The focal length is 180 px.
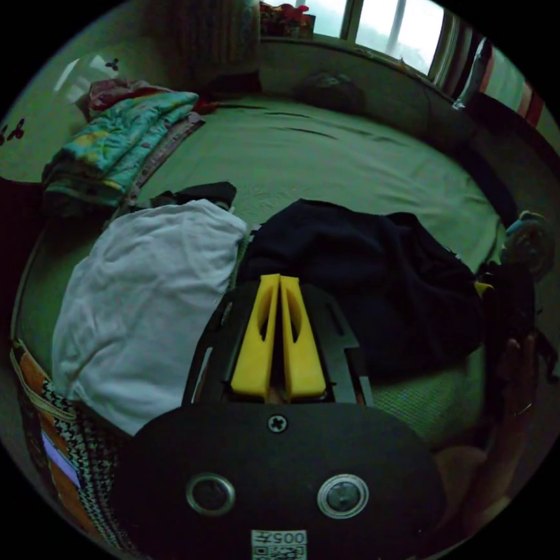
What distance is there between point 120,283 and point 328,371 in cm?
27.6

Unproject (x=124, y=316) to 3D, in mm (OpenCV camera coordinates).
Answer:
(-212, 47, 188)

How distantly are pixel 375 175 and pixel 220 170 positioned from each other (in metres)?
0.40

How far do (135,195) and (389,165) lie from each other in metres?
0.73

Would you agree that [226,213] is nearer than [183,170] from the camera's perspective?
Yes

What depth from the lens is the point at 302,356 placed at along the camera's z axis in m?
0.07

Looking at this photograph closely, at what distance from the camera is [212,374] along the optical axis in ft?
0.21

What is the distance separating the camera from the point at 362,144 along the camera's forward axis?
51.0 cm

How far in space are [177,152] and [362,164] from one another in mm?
553

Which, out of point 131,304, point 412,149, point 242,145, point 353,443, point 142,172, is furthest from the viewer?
point 412,149

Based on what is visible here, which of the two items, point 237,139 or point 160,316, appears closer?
point 160,316

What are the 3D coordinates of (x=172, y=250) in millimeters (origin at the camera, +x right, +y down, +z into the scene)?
(-143, -40, 214)

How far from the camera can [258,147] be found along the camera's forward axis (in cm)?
42.3

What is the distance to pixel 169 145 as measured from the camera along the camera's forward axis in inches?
15.59

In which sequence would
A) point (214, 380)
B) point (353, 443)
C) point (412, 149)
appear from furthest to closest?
point (412, 149) > point (214, 380) > point (353, 443)

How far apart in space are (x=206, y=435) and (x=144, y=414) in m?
0.24

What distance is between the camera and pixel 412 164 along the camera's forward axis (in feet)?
1.67

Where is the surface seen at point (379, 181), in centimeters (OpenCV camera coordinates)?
(26.0, -26.1, 39.4)

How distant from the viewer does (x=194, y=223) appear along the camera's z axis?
9.07 inches

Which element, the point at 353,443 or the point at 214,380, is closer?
the point at 353,443

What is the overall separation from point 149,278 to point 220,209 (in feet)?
0.46

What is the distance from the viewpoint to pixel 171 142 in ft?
1.31

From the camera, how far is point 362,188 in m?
0.37
